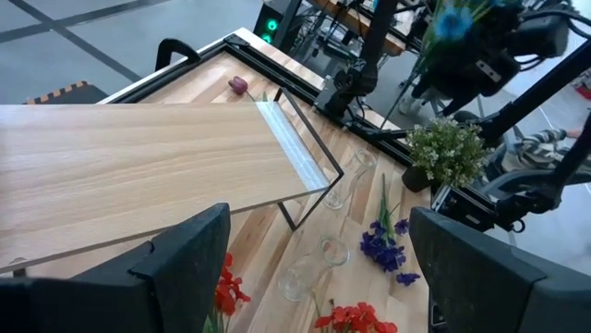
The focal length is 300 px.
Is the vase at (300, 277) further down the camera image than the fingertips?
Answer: Yes.
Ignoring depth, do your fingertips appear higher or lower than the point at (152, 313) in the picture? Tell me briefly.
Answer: In the picture, the fingertips appear higher than the point at (152, 313).
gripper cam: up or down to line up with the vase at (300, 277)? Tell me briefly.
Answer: Down, in its own frame.
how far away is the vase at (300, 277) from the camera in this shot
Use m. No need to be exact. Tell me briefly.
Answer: Depth: 0.50 meters.
